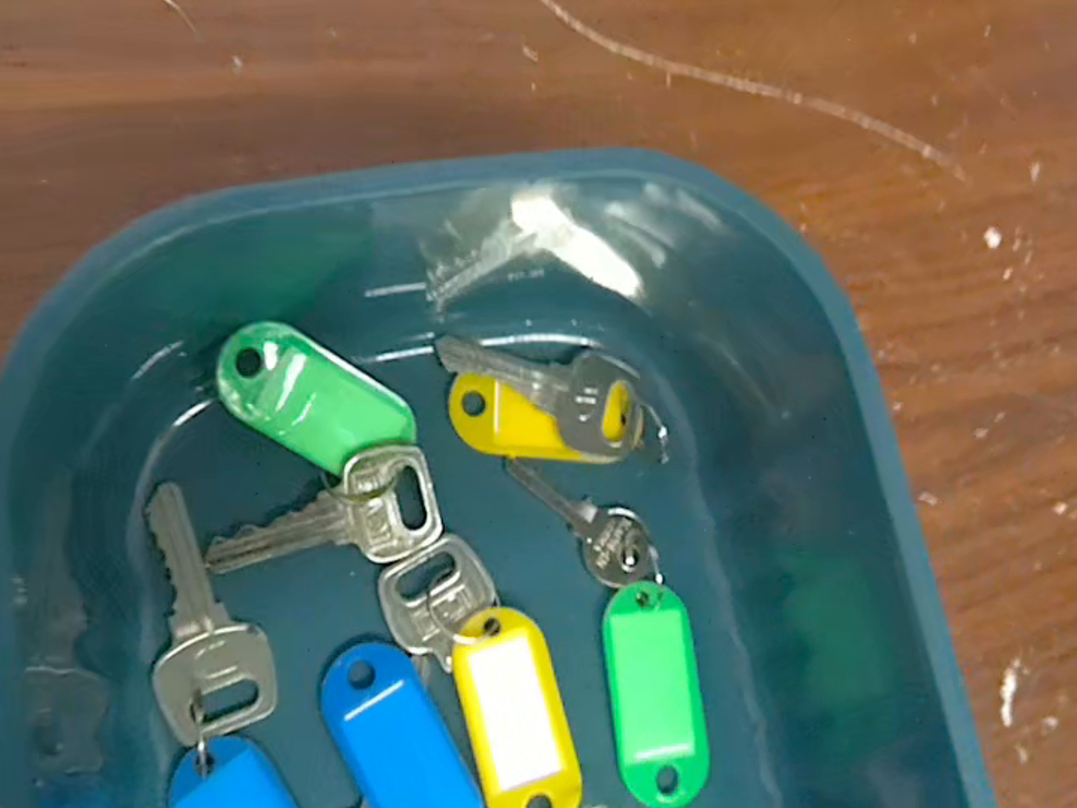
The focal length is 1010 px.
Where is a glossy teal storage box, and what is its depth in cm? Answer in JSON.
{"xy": [562, 248], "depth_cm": 22.3}
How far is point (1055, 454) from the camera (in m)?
0.288
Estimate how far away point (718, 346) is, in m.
0.238
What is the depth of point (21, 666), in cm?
15.6
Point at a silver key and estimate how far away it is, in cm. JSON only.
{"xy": [352, 511], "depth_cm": 23.2}
